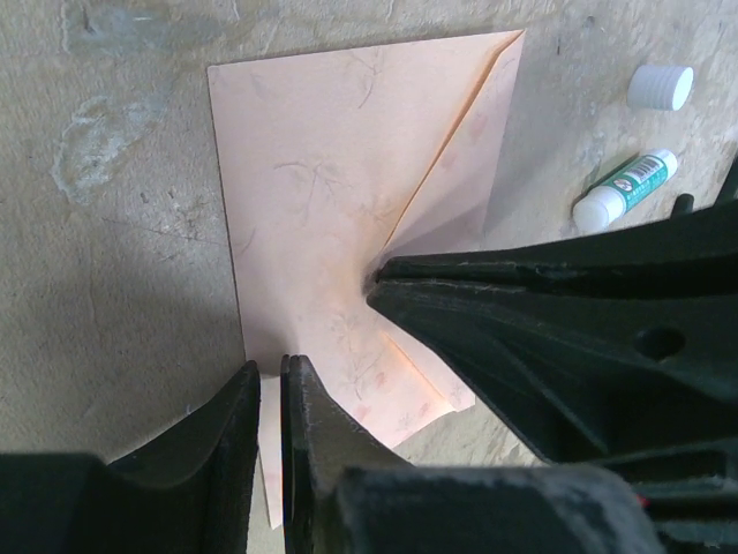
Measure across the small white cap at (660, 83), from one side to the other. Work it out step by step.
True size ≈ 2.0 cm
Edges: (659, 108), (661, 66)
Apparent size = √((661 - 659)² + (108 - 66)²) = 42 px
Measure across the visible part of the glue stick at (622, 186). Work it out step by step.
True size ≈ 1.8 cm
Edges: (612, 174), (635, 203)
Apparent size = √((635 - 612)² + (203 - 174)²) = 37 px
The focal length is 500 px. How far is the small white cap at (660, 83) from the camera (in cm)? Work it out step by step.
Depth = focal length × true size / apparent size = 500 × 2.0 / 42 = 23.8 cm
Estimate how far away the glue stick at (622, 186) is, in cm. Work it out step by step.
Depth = focal length × true size / apparent size = 500 × 1.8 / 37 = 24.3 cm
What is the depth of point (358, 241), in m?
0.16
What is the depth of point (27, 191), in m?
0.10
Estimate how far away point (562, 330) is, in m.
0.12
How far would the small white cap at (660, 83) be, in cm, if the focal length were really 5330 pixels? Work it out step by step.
Depth = focal length × true size / apparent size = 5330 × 2.0 / 42 = 253.8 cm
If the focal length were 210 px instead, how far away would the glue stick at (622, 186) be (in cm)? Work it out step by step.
Depth = focal length × true size / apparent size = 210 × 1.8 / 37 = 10.2 cm
